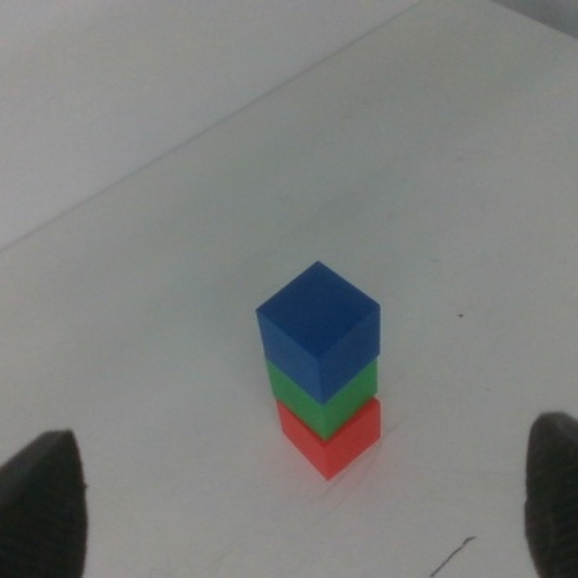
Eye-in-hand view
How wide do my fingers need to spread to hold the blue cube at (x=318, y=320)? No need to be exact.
around 3 inches

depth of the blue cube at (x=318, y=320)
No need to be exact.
around 16 inches

